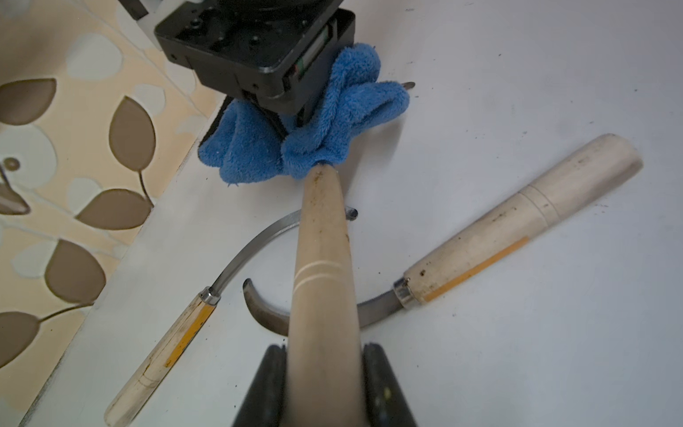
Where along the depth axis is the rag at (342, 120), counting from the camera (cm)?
17.6
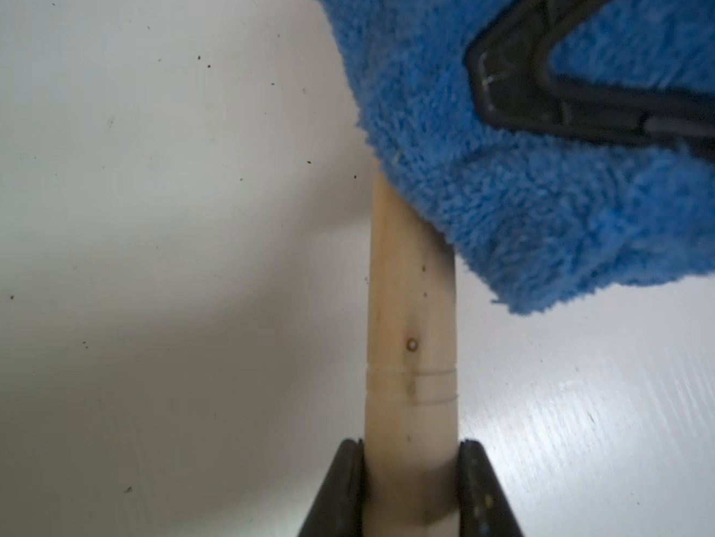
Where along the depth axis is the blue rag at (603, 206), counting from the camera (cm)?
6.5
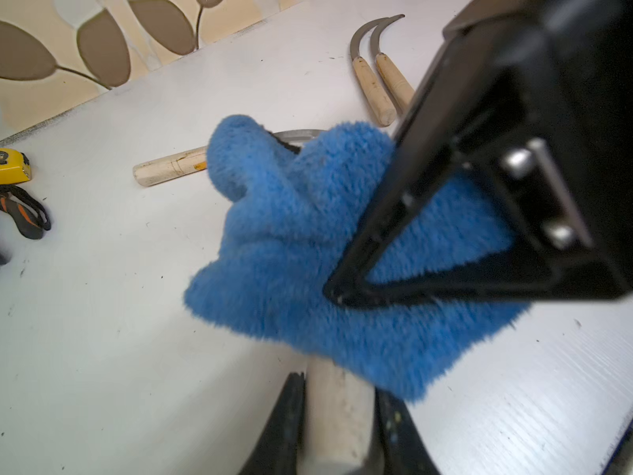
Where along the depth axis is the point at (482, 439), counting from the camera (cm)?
16.4
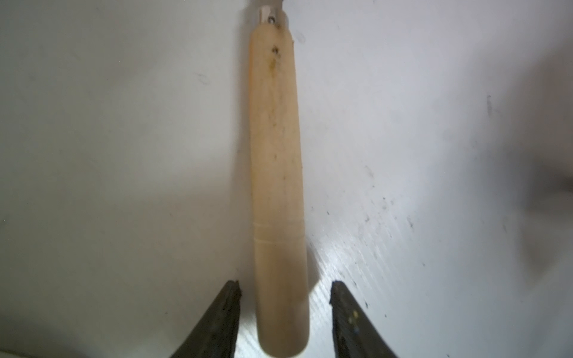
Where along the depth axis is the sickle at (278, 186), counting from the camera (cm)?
8.6
